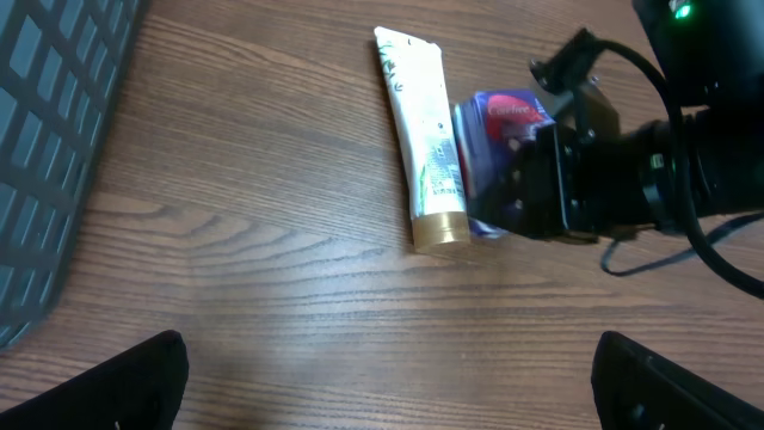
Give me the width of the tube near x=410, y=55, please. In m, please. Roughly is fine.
0.05 metres
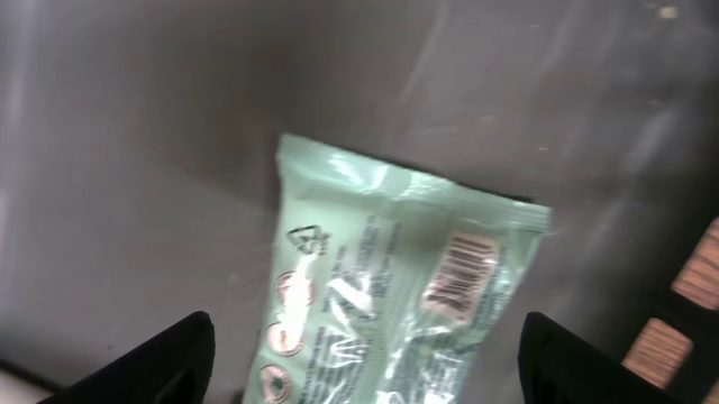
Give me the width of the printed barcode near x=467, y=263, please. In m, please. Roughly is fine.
0.02 metres
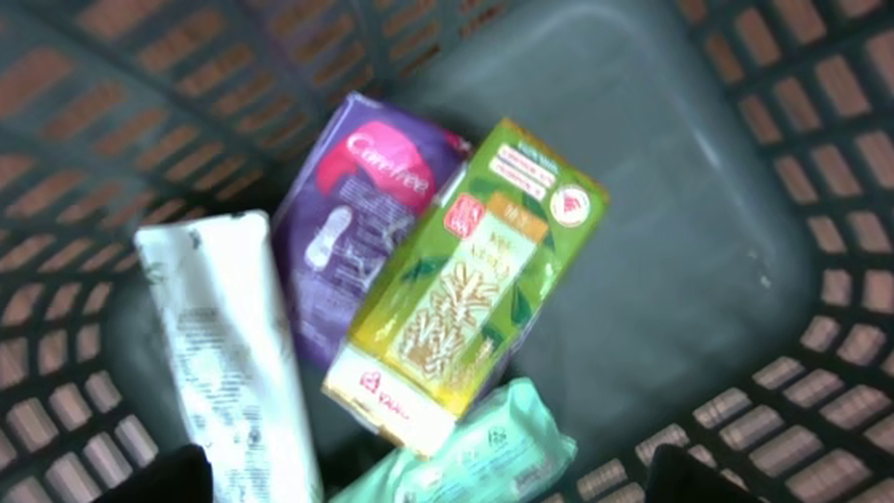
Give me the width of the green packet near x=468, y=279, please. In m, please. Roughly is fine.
0.06 metres
